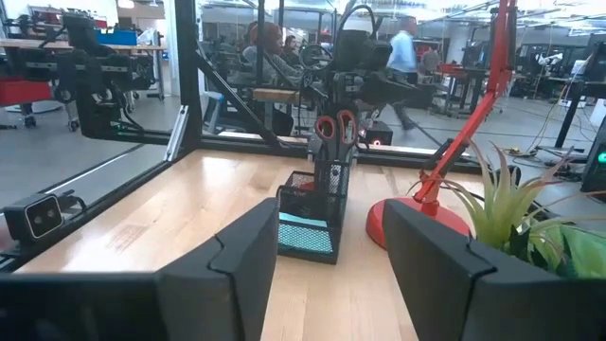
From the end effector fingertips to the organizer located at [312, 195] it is 0.368 meters.
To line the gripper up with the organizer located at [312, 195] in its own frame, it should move 0.004 meters right and 0.149 meters down.
